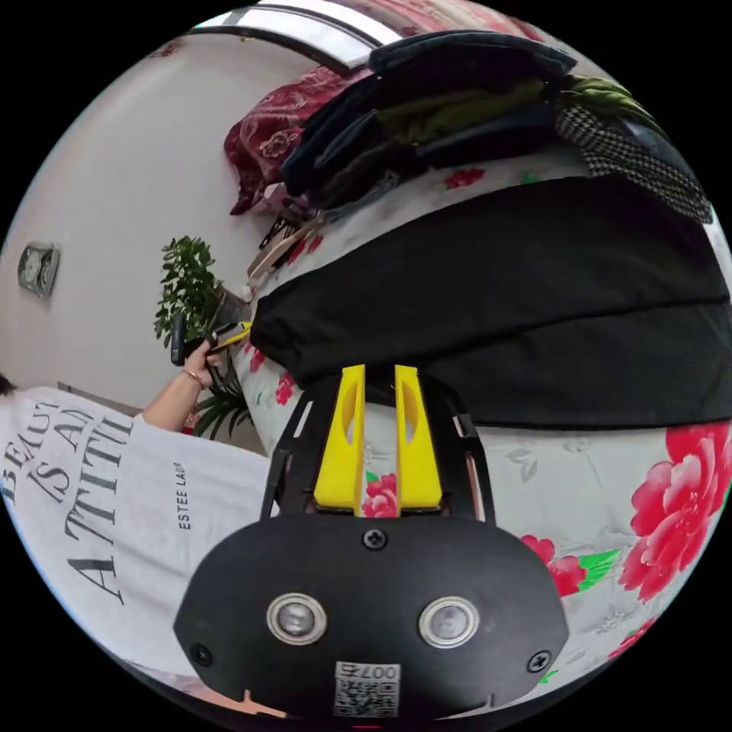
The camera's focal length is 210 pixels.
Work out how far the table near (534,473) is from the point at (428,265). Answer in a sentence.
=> The point at (428,265) lies at a distance from the table near (534,473) of about 10.3 inches.
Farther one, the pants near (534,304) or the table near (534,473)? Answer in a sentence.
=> Ranking the pants near (534,304) and the table near (534,473) by depth, the farther comes out as the pants.
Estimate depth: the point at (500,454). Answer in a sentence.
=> The distance from the camera to the point at (500,454) is 6.3 inches.
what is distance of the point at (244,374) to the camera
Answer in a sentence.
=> The camera is separated from the point at (244,374) by 26.4 inches.
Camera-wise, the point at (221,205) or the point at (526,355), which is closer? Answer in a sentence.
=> Between the point at (221,205) and the point at (526,355), the one more in the foreground is the point at (526,355).
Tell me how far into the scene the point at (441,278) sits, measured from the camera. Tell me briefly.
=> The point at (441,278) sits 9.4 inches from the camera.
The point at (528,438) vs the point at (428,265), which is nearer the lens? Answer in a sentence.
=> Between the point at (528,438) and the point at (428,265), the one closer to the camera is the point at (528,438).
